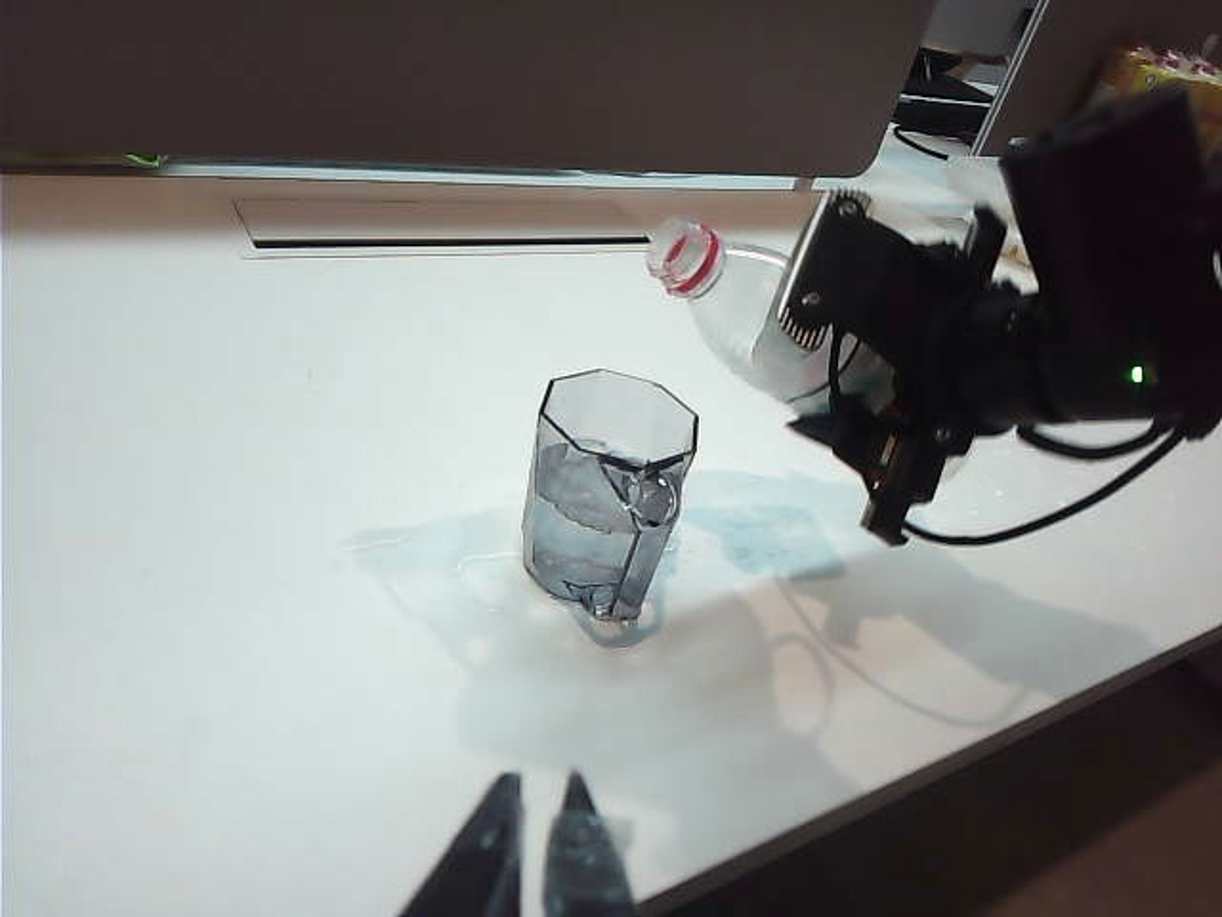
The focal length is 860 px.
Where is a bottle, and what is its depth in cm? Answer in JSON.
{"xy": [736, 316], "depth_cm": 41.5}
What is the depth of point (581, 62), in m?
0.858
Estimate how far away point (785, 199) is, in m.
1.101
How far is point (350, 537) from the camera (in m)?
0.463
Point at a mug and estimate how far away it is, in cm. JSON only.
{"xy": [608, 488], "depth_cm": 40.1}
